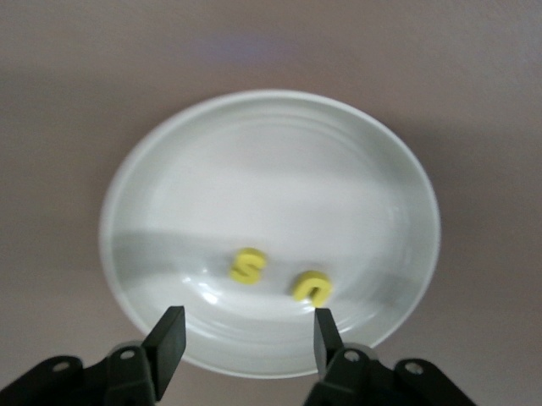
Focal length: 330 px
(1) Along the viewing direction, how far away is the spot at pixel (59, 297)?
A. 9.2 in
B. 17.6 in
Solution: A.
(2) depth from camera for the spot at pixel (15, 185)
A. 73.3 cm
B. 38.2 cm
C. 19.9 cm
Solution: C.
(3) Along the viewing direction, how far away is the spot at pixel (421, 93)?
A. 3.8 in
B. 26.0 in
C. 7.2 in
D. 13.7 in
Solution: C.
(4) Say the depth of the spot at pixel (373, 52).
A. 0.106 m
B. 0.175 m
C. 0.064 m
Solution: B.
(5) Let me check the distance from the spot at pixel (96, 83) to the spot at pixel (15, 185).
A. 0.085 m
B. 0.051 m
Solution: A.
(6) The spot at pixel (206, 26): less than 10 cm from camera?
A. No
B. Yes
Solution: A.
